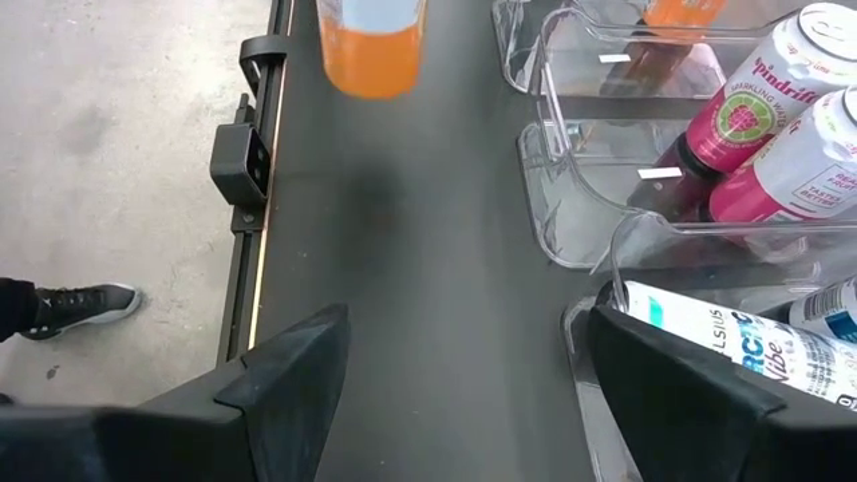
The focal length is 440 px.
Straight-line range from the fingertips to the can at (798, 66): 0.32 meters.
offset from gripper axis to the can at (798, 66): Right by 0.23 meters and up by 0.07 meters.
